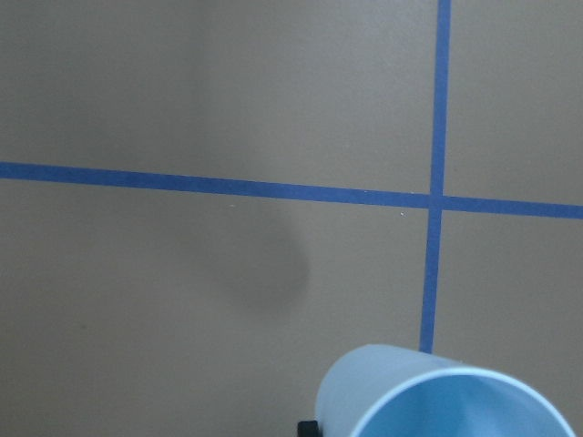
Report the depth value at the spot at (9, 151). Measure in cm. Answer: approximately 25.7 cm
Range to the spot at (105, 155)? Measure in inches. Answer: approximately 10.5 in
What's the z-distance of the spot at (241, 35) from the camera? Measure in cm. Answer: approximately 27.7 cm
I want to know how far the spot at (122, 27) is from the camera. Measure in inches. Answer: approximately 10.5 in
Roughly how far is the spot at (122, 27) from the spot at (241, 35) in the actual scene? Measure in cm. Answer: approximately 7.5 cm
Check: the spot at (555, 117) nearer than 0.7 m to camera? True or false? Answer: true
